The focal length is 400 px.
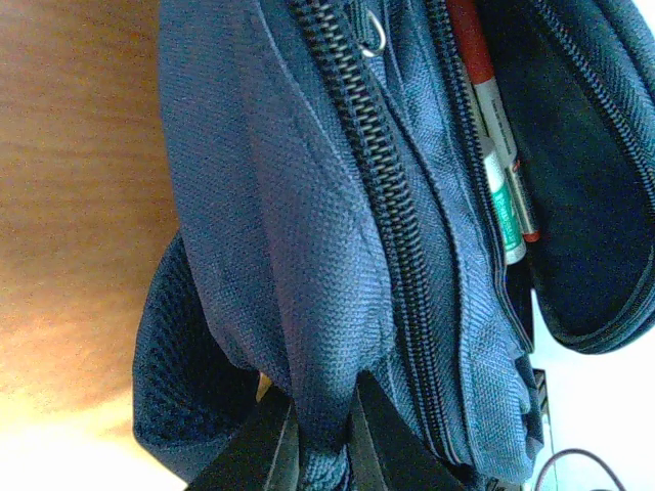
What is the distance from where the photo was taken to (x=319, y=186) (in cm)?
7.5

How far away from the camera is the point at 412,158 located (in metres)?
0.105

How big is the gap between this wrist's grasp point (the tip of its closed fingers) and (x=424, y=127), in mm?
86

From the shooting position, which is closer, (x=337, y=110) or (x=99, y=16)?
(x=337, y=110)

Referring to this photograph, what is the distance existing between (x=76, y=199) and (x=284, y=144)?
0.113 m

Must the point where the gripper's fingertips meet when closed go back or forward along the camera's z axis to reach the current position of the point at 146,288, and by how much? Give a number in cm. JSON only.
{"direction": "forward", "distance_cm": 7.3}

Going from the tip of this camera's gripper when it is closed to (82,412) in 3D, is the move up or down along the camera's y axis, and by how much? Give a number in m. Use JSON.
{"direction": "down", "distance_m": 0.026}

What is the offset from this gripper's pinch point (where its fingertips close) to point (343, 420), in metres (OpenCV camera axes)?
(0.003, 0.001, -0.014)

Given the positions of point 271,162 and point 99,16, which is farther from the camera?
point 99,16

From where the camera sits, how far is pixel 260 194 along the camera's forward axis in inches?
3.21

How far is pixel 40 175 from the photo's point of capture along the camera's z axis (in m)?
0.141

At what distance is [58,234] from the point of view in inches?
5.68

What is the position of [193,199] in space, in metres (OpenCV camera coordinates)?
(-0.029, -0.011, 0.091)

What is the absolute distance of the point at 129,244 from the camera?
164 mm

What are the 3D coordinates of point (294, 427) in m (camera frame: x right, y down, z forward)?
(-0.006, 0.035, 0.077)

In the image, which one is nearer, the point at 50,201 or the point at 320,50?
the point at 320,50

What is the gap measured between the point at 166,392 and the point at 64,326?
0.225 ft

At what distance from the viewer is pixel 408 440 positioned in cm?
6.2

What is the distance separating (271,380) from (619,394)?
2.431 feet

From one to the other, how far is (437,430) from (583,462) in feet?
2.446

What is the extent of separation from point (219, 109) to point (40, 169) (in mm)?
97

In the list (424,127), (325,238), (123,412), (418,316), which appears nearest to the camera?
(325,238)

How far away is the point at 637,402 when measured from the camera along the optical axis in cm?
60.5

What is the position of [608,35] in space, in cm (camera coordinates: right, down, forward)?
(8.2, -6.1, 11.4)

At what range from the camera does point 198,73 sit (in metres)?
0.086

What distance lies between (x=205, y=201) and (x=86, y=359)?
10.0 cm

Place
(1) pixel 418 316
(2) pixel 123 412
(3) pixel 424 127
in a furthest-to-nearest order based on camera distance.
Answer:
(2) pixel 123 412 → (3) pixel 424 127 → (1) pixel 418 316
